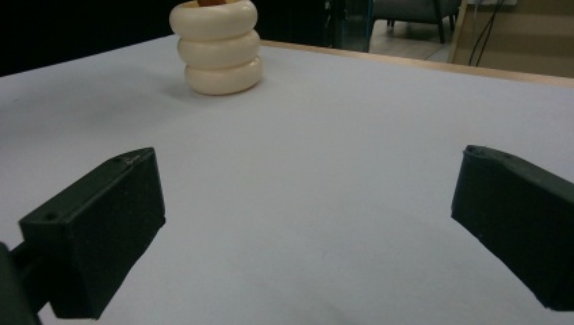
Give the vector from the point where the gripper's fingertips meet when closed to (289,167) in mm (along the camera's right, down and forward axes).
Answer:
(-7, -3, 125)

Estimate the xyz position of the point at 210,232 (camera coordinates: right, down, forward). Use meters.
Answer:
(-0.048, 0.044, 0.186)

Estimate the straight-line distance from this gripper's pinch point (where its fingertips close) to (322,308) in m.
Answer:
0.07

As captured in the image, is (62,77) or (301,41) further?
(301,41)

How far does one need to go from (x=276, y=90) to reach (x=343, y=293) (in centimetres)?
27.6

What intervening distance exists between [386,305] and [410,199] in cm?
7.9

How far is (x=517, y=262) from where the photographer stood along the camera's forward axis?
0.07 metres

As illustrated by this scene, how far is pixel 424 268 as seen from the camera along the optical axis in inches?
6.05

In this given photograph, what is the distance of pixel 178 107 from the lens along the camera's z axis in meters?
0.35

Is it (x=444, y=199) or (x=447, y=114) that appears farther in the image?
(x=447, y=114)

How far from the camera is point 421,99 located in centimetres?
32.0

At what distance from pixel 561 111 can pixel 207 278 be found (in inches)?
13.33

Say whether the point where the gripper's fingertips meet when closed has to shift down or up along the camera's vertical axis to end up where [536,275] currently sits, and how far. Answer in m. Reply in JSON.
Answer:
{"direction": "down", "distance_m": 0.020}

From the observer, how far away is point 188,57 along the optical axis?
0.34 meters

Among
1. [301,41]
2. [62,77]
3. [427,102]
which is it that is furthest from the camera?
[301,41]

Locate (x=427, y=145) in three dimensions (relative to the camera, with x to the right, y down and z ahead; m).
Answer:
(0.118, -0.014, 0.247)

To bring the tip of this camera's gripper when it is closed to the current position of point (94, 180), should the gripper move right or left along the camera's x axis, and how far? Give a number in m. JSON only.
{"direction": "left", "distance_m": 0.054}

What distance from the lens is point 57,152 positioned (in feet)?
0.92

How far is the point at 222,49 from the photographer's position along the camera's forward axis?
0.33 m

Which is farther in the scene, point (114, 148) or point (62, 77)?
point (62, 77)

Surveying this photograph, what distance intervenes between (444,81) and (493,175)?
1.068ft

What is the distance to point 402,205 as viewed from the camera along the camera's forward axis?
193 mm

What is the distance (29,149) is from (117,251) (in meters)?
0.31

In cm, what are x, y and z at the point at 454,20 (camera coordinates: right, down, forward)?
(187.6, -158.0, 326.6)

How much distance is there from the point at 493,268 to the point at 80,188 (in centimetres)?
18.2

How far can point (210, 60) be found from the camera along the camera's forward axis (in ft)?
1.10

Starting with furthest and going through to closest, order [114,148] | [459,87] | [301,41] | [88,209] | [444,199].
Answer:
1. [301,41]
2. [459,87]
3. [114,148]
4. [444,199]
5. [88,209]
